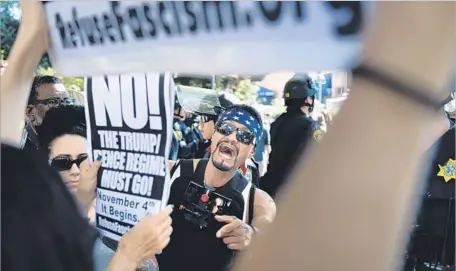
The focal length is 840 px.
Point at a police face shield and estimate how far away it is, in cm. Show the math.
Location: (199, 100)
Edges: (176, 91), (221, 109)
Span in the image = √((221 - 176)² + (109 - 91)²) = 48 px
Actual span ≈ 18.6 cm
Depth = focal length × actual span / span in the image = 840 × 18.6 / 48 = 325.5 cm
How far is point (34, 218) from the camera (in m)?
2.476
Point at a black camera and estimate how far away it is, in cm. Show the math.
Location: (203, 204)
Edges: (181, 203), (230, 205)
Span in the image = √((230 - 181)² + (205 - 203)²) = 49 px
Actual span ≈ 18.9 cm
Depth = focal length × actual span / span in the image = 840 × 18.9 / 49 = 324.0 cm
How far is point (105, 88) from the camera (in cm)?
318.2
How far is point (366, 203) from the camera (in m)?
1.713
